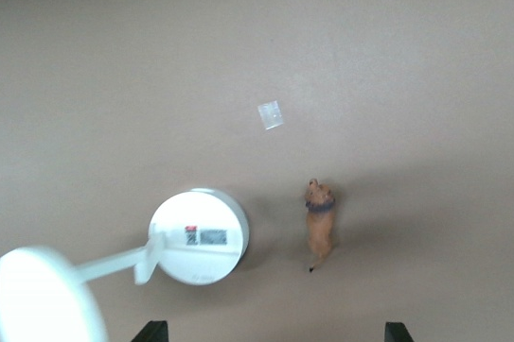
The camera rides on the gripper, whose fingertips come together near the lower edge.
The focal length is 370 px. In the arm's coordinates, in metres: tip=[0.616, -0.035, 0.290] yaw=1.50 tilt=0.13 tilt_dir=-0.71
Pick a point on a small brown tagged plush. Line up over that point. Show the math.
Small brown tagged plush: pixel (320, 199)
Spot straight below the gripper: (308, 207)
Gap right in the image ≈ 0.012 m
Gap up in the image ≈ 0.010 m
Image right, in the arm's axes = (cos(yaw), sin(yaw)) = (cos(1.50), sin(1.50)) = (0.071, 0.997)
Image up, in the arm's axes = (-sin(yaw), cos(yaw)) = (-0.997, 0.071)
Move = gap right × image right + gap up × image up = 0.012 × (0.071, 0.997) + 0.010 × (-0.997, 0.071) = (-0.009, 0.013) m
Target = tip + move = (0.616, -0.035) + (-0.009, 0.013) = (0.607, -0.022) m
Distance to move = √((-0.009)² + 0.013²) = 0.016 m
Lined up already (within 0.02 m)? 0.016 < 0.02, so yes
